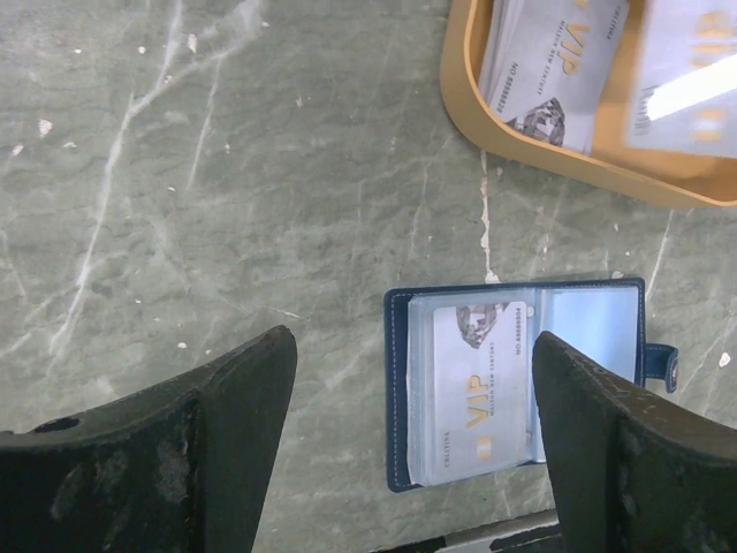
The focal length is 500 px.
1. What is the depth gap between the gripper fingertips and the shallow orange tray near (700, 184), along the approach direction only?
~14.3 cm.
2. Looking down the gripper's axis, how far ahead of the tips is the card holder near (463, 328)?
~5.7 cm.
3. Quick one: lateral offset from the jaws to the card holder?
2.1 cm right.
